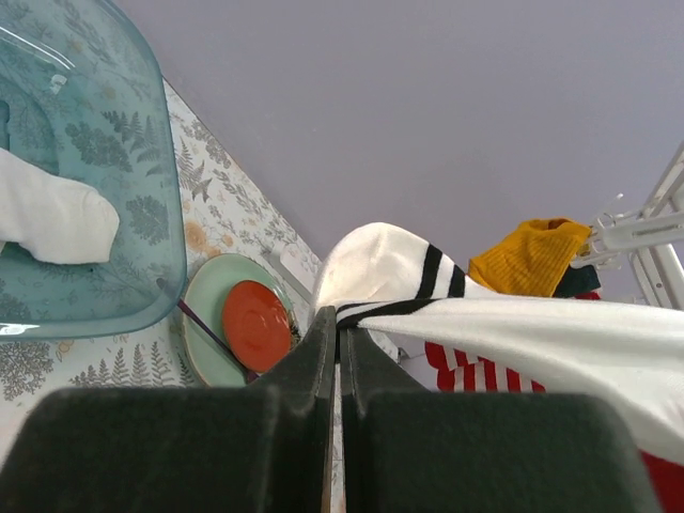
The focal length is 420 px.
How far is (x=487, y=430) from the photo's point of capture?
0.03 m

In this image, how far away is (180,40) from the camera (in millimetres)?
576

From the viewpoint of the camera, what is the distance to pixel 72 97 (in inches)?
17.60

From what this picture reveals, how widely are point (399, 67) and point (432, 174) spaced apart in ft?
0.55

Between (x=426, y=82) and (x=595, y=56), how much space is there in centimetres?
21.4

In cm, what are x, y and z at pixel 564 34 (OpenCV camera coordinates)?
(27.9, -28.4, 52.1)

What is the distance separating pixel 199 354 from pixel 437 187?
1.430ft

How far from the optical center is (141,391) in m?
0.03

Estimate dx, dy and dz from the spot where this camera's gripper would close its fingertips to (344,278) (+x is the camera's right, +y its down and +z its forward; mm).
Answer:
(2, -13, 10)

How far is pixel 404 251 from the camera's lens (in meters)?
0.17

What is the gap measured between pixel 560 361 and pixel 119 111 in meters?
0.53

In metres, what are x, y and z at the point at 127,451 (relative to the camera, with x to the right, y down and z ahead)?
(-0.016, 0.014, 0.031)

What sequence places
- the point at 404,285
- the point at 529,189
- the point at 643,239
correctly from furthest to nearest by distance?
the point at 529,189, the point at 643,239, the point at 404,285

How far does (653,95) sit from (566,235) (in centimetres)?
36.3

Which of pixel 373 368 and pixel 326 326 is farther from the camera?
pixel 326 326

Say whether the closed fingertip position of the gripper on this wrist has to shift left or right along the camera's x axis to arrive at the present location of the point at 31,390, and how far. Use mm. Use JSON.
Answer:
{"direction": "left", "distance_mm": 242}

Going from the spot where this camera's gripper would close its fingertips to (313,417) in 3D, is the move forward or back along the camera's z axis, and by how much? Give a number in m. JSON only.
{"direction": "back", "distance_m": 0.106}

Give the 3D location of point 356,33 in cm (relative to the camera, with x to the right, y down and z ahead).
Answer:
(1.8, -29.8, 54.6)

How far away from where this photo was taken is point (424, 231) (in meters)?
0.72

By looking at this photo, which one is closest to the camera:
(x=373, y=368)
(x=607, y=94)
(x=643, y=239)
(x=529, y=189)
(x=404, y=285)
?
(x=373, y=368)

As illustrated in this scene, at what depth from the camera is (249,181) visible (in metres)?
0.67

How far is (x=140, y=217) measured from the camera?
0.47 metres

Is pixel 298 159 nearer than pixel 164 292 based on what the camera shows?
No

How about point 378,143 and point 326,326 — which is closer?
point 326,326

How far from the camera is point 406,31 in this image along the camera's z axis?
53.8cm

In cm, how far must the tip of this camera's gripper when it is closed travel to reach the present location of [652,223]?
29.0

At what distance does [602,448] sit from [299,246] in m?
0.70
